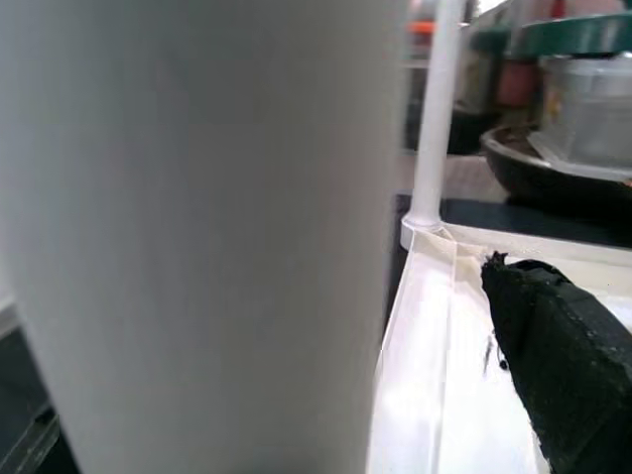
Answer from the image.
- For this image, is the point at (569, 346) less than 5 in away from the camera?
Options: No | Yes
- Yes
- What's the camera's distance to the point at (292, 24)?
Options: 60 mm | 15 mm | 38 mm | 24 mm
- 38 mm
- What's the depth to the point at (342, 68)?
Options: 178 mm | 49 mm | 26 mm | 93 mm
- 49 mm
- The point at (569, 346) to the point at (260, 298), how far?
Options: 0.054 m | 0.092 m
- 0.054 m
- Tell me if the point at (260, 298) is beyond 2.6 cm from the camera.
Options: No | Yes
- Yes
